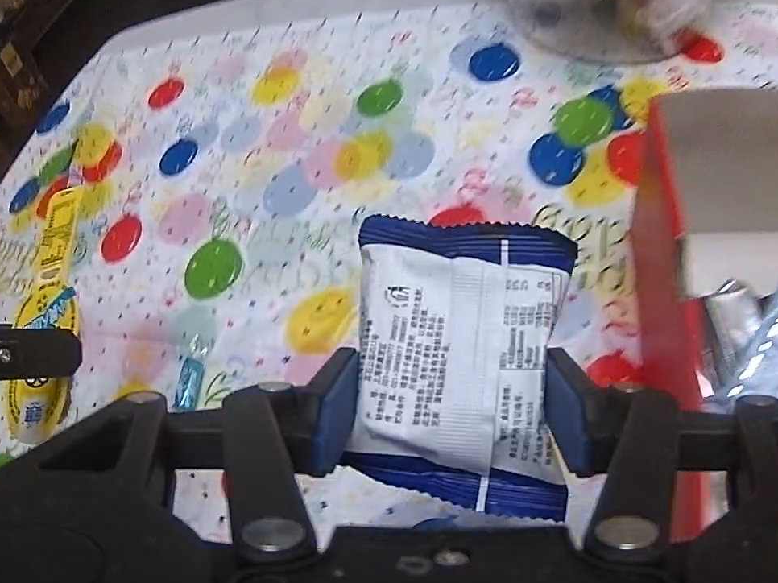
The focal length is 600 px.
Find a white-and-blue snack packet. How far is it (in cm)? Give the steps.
Pixel: (458, 303)
Edge pixels: (454, 504), (470, 225)
Span in pixels = √((470 - 454)² + (504 - 225)²) = 279 px
Physical span ≈ 6.9 cm
Depth = focal length · physical span / span in pixels = 600 · 6.9 / 279 = 14.8 cm
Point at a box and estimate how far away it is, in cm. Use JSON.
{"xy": [745, 172], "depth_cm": 30.9}
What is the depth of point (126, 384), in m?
0.34
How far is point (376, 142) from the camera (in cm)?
44.9
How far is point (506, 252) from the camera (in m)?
0.15
